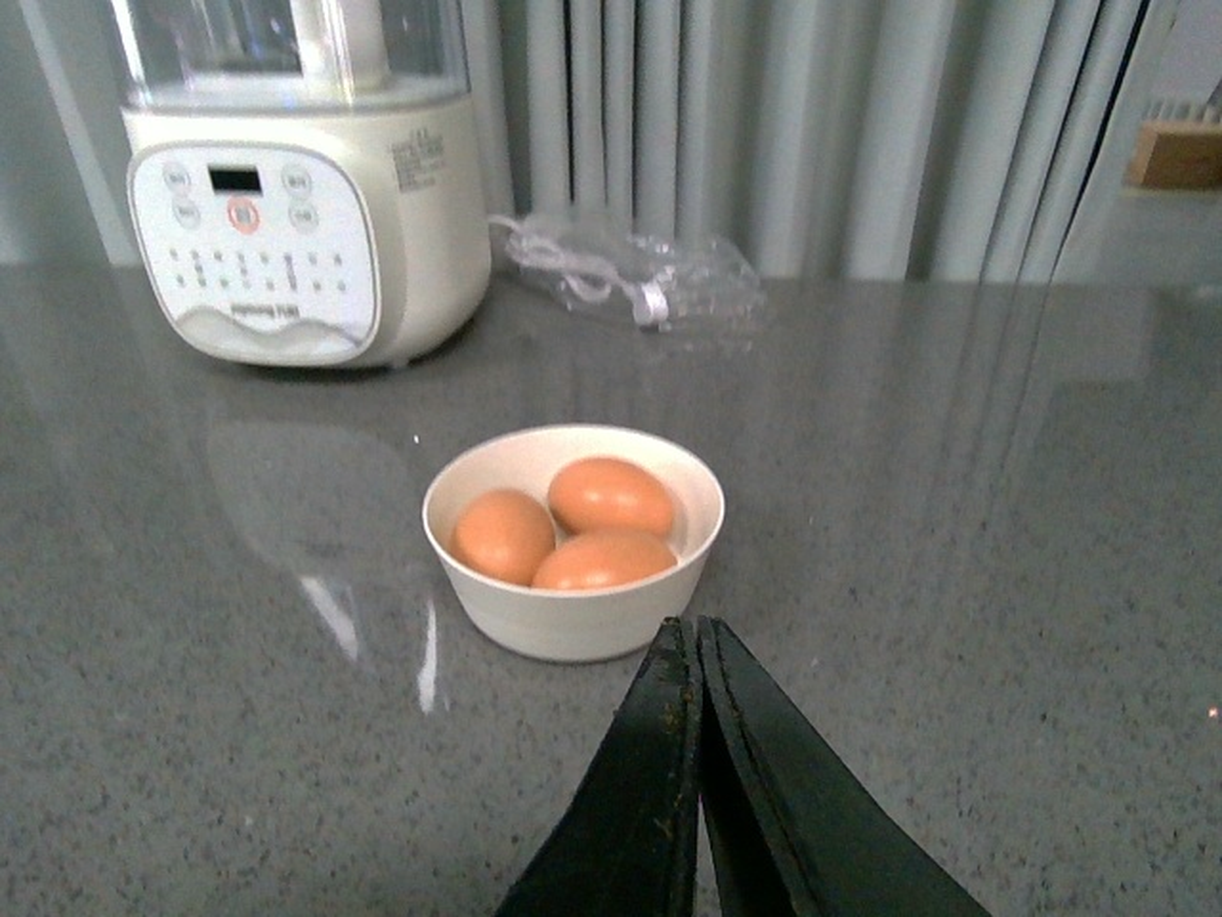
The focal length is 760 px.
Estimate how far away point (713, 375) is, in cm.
52.3
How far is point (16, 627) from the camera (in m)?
0.307
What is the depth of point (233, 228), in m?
0.444
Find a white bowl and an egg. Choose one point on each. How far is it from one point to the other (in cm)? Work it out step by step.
White bowl: at (554, 625), depth ≈ 26.8 cm
Egg: at (503, 535), depth ≈ 29.5 cm
Offset across the image ≈ 3.7 cm
Depth offset = 29.5 − 26.8 = 2.7 cm
Straight-line distance = √(offset across the image² + depth offset²) = √(3.7² + 2.7²) = 4.6 cm
